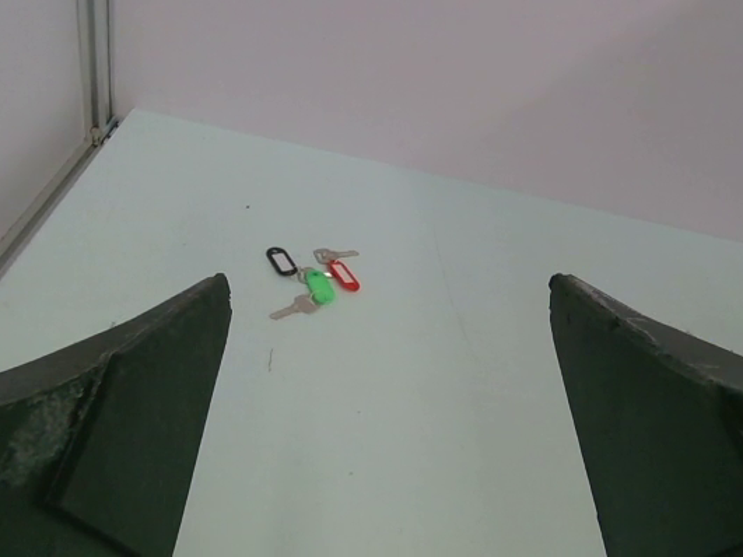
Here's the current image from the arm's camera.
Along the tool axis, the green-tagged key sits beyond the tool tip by 9.4 in.
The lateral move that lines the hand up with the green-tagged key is 3.0 in left.
